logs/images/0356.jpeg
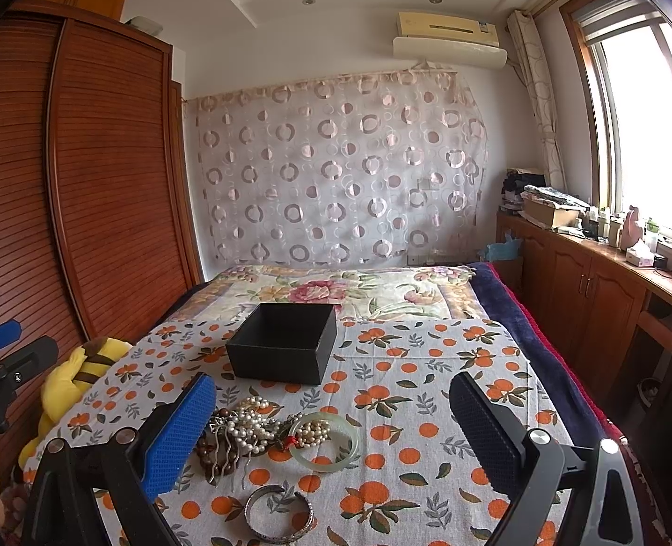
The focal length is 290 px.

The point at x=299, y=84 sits 6.1 feet from the camera.
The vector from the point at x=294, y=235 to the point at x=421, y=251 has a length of 3.3 feet.
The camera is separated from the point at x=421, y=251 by 7.2 feet.
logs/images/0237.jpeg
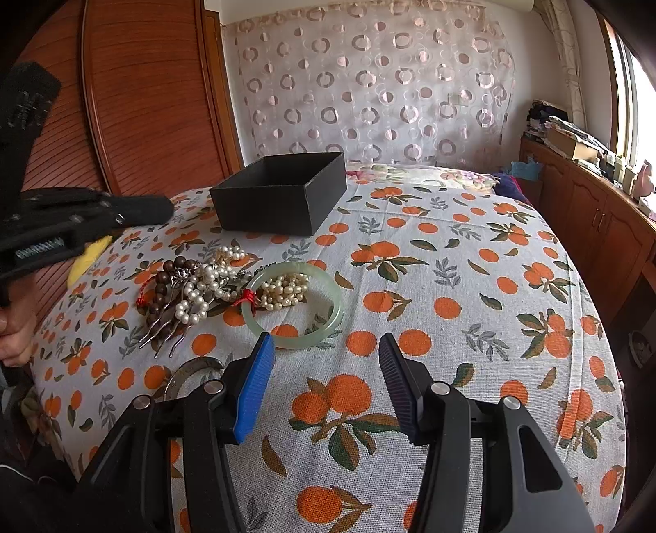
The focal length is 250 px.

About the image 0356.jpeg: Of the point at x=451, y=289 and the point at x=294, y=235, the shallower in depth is the point at x=451, y=289.
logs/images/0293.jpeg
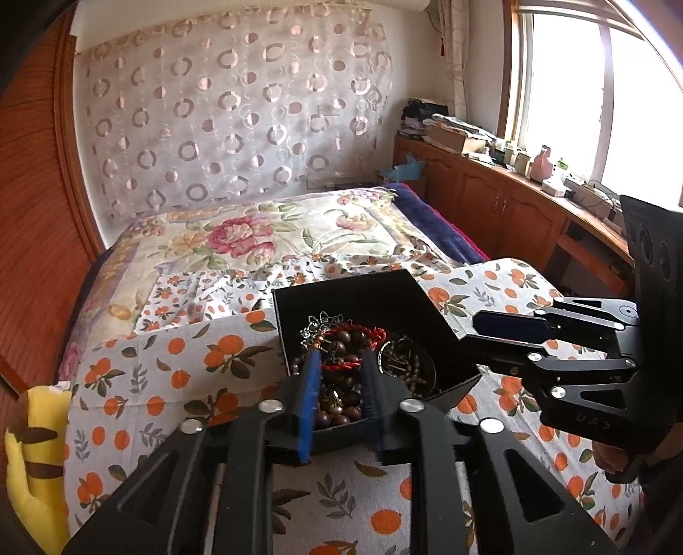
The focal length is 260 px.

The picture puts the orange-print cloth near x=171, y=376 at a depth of 0.7 feet.
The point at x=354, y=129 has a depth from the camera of 5.7 feet.
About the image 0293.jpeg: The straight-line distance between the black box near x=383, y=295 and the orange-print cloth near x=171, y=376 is 0.7 feet.
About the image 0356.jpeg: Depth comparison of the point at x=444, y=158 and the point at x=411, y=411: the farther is the point at x=444, y=158.
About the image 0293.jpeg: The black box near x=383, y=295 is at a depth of 0.8 feet.
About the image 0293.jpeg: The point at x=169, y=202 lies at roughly 5.1 feet from the camera.
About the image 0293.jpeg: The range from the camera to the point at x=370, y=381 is 0.3 feet.
